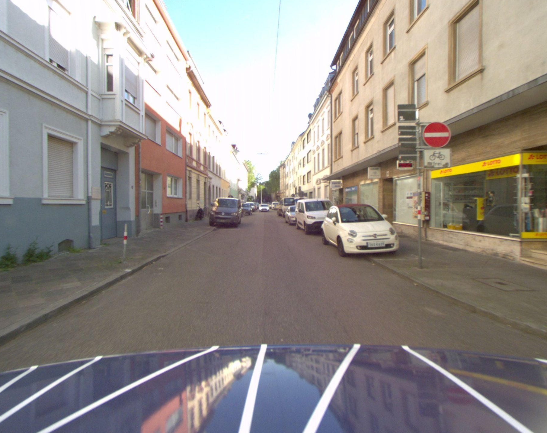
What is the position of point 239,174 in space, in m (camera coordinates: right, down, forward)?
(-8.02, -9.60, 62.78)

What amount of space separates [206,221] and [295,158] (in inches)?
1436

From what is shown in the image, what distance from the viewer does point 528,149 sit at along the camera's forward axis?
6.32 meters

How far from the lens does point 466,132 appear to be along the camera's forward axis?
7.94 metres

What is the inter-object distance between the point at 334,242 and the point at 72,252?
26.2 ft

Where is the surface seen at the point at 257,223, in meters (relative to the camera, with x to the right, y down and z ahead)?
(-1.36, 0.55, 22.24)

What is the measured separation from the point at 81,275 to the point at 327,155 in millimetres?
24235

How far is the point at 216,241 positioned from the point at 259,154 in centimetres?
2282

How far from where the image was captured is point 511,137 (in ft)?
22.1

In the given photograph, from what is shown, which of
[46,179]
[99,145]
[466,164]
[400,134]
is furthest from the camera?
[99,145]

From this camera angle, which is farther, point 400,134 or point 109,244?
point 109,244

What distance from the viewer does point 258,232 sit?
15559mm

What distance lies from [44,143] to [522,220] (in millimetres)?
12117

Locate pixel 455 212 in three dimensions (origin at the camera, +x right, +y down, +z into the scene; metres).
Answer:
(6.40, -0.14, 9.92)

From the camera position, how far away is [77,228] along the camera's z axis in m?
8.33

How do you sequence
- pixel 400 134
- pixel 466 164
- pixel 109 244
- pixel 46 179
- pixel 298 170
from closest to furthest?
pixel 400 134 < pixel 46 179 < pixel 466 164 < pixel 109 244 < pixel 298 170

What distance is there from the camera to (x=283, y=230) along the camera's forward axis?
16225 mm

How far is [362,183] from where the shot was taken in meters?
17.1

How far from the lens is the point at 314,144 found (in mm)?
34458

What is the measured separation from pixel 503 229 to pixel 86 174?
12.4 metres

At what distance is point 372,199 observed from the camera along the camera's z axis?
16097 mm

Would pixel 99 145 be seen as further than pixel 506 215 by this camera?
Yes

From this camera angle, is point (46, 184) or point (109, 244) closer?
point (46, 184)
